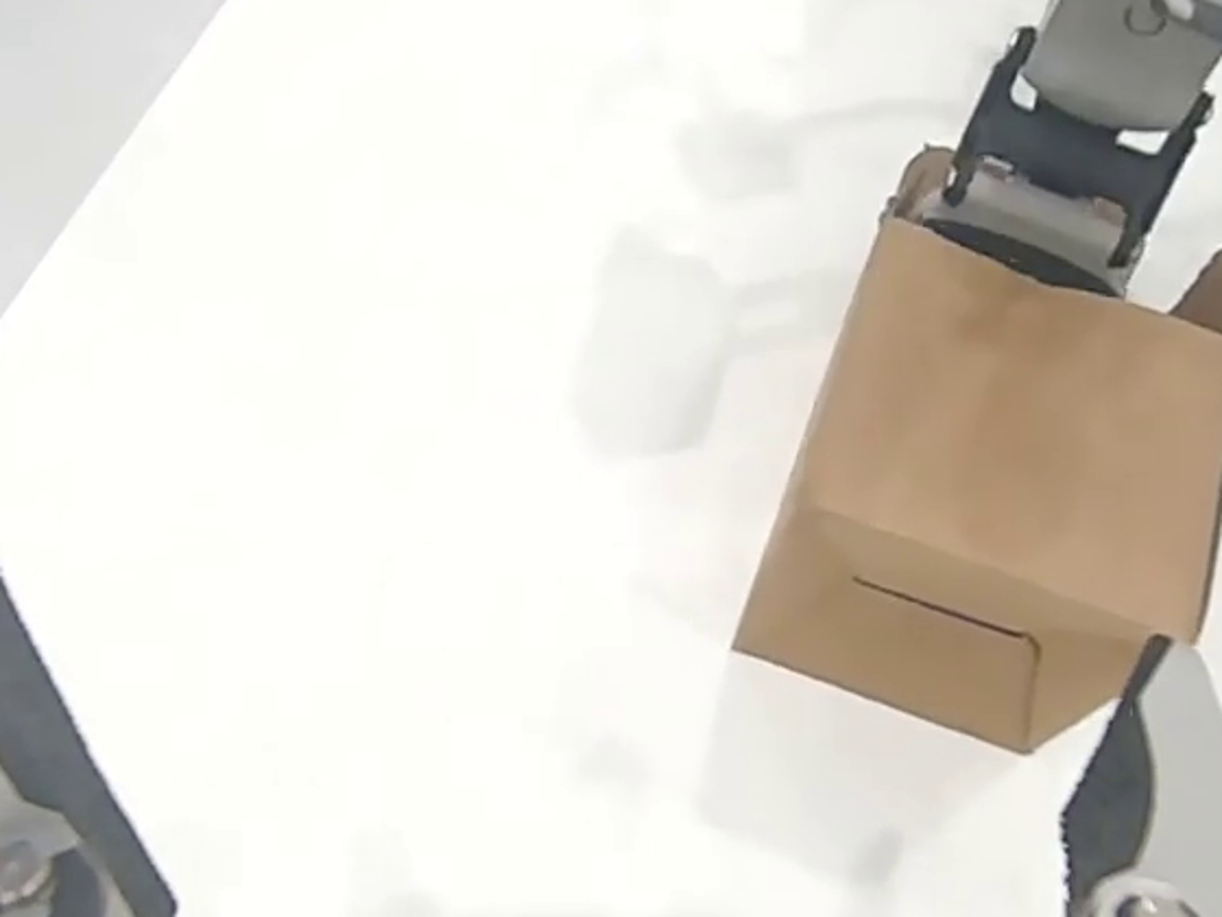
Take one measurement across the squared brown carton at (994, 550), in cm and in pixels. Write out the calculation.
Physical size ≈ 10.4 cm
Edges: (937, 721), (1082, 294)
Size in pixels = √((1082 - 937)² + (721 - 294)²) = 451 px
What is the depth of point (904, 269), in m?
0.224
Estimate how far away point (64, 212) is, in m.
1.107
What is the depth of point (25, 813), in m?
0.079
